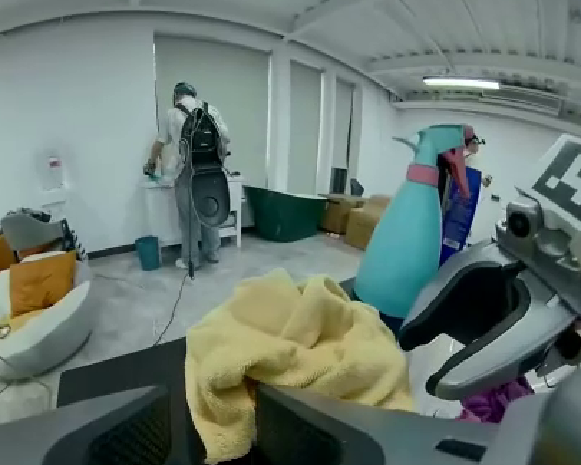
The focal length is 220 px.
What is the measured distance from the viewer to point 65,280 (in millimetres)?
842

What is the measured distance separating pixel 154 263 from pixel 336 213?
2.650 meters

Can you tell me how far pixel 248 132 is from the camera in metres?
3.095

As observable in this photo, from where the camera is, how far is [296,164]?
149.07 inches

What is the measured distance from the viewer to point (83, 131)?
1.576 metres

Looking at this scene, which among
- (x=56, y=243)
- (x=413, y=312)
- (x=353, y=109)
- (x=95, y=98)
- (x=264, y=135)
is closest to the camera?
(x=413, y=312)

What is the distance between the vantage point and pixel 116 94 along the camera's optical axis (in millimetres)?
1732

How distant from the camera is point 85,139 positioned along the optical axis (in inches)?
63.27

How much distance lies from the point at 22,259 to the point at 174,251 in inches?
62.88

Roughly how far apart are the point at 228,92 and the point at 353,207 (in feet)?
7.863

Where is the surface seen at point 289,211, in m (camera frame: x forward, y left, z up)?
(2.766, 0.014, 0.258)

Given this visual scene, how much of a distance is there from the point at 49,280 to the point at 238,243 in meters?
2.032

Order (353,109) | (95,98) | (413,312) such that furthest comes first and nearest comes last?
(353,109), (95,98), (413,312)

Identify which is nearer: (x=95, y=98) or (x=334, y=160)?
(x=95, y=98)

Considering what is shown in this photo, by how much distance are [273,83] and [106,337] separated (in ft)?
12.216

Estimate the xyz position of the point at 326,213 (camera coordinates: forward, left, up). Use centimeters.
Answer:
(356.3, -56.3, 30.6)

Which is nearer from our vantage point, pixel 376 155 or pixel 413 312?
pixel 413 312

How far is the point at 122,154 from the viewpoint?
6.302ft

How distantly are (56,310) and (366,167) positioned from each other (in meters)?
5.305

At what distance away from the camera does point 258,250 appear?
8.427 feet

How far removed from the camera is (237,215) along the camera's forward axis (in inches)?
100.11

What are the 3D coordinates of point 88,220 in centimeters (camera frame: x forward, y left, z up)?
(177.7, 221.4, 25.7)
